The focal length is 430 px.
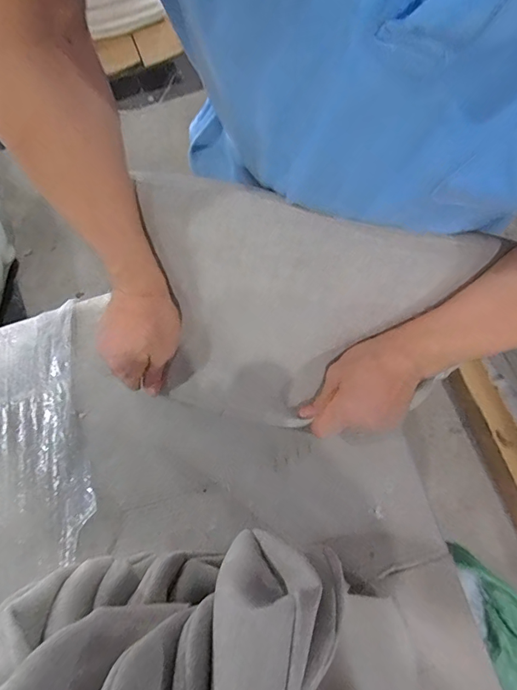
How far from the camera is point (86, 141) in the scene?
1.005 feet

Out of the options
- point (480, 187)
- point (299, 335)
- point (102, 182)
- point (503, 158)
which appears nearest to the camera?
point (503, 158)

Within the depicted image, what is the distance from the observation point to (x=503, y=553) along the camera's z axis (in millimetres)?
1218

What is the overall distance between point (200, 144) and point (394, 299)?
0.292m

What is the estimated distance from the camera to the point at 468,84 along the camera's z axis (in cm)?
19.0

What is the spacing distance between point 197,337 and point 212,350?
22 millimetres

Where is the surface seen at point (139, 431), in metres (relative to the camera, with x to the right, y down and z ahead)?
(-0.142, 0.103, 0.503)

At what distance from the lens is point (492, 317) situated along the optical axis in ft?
1.212

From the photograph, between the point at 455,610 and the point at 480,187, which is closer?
the point at 480,187

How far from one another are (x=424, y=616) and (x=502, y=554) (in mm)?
970

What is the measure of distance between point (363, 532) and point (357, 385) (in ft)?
0.596

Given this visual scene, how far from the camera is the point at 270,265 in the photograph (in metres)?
0.398

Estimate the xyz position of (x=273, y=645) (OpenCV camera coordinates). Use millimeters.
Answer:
(8, 171, 240)

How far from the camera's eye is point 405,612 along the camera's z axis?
451mm

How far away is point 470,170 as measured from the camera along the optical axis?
0.224m

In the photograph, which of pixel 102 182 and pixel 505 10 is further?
pixel 102 182

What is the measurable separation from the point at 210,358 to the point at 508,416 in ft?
3.347

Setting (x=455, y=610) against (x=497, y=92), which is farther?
(x=455, y=610)

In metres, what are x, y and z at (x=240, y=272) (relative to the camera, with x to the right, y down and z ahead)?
(-0.018, -0.070, 0.412)

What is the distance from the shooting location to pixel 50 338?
0.533 m

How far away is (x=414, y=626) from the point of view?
1.470 ft

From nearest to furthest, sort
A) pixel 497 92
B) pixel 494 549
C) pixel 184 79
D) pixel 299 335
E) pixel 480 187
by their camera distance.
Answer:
1. pixel 497 92
2. pixel 480 187
3. pixel 299 335
4. pixel 494 549
5. pixel 184 79

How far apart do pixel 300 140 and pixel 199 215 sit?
13.0cm
